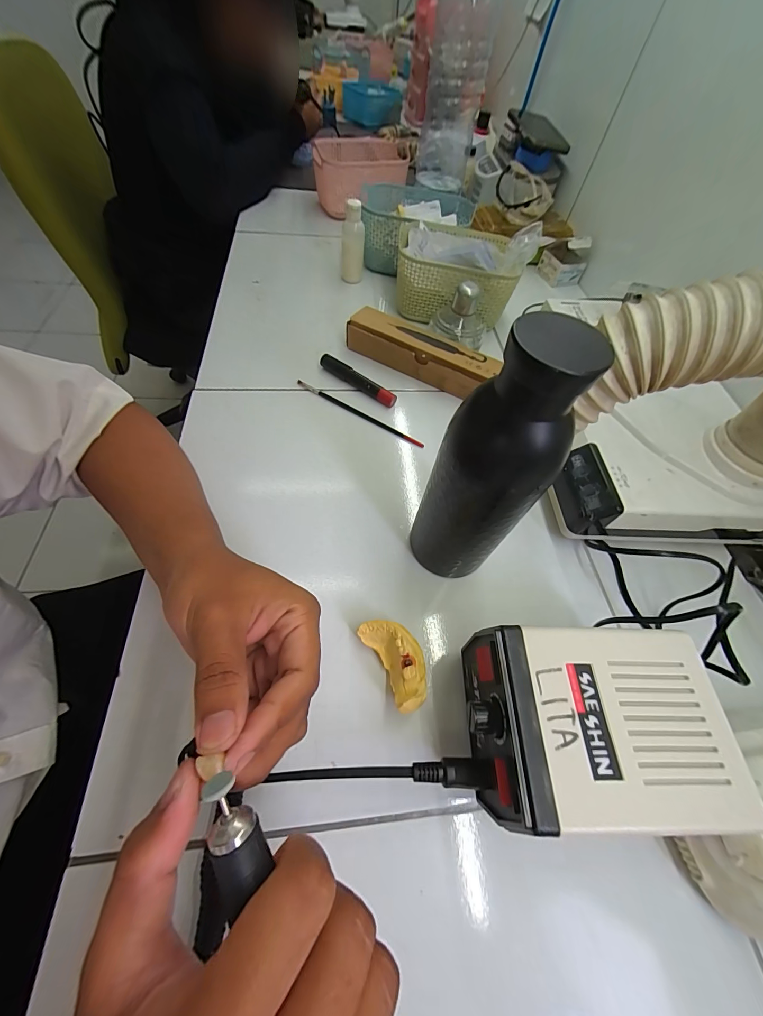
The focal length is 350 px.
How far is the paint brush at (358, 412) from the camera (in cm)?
40.5
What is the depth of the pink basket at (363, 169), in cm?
67.4
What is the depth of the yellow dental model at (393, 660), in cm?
26.2
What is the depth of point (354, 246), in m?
0.500
